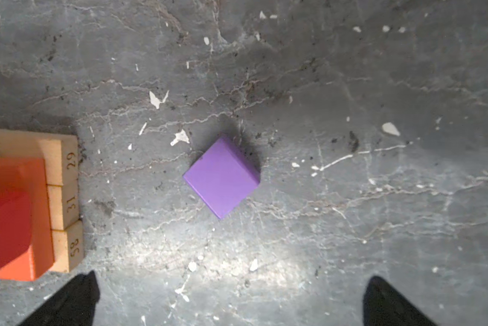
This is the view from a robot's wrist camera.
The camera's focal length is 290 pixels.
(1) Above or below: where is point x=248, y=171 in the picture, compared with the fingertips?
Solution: above
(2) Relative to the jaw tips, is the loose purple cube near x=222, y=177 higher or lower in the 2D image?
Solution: higher
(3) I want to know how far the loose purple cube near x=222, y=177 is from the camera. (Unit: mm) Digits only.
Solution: 145
